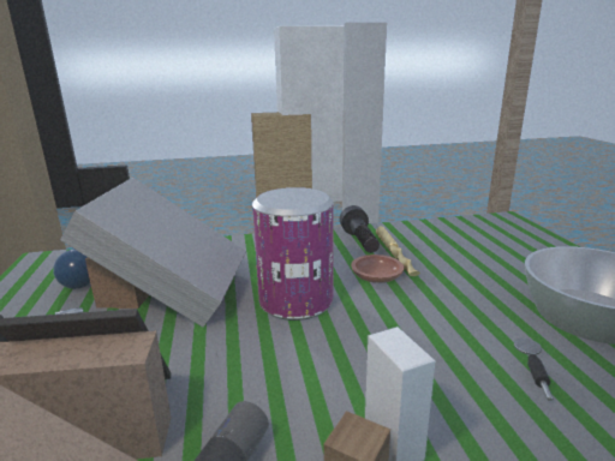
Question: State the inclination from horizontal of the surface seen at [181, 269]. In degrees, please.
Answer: Roughly 36 degrees.

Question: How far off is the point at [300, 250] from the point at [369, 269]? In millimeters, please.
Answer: Roughly 145 mm.

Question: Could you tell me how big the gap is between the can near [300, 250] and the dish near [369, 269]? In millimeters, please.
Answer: Roughly 41 mm.

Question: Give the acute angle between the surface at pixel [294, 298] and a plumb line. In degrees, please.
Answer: Roughly 0 degrees.

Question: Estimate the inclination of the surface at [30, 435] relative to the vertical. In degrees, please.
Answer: Roughly 32 degrees.

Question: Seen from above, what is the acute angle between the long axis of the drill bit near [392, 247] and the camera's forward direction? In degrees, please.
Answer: Roughly 8 degrees.

